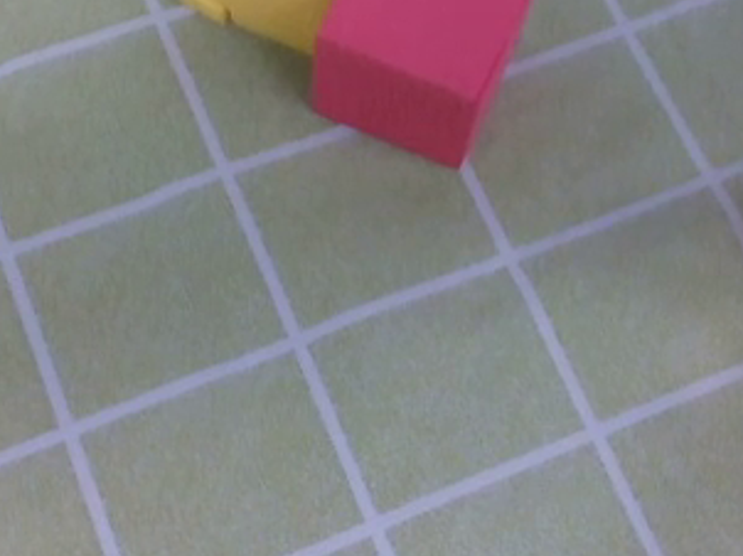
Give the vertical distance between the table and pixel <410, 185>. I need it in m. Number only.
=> 0.000
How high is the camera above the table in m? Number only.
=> 0.298
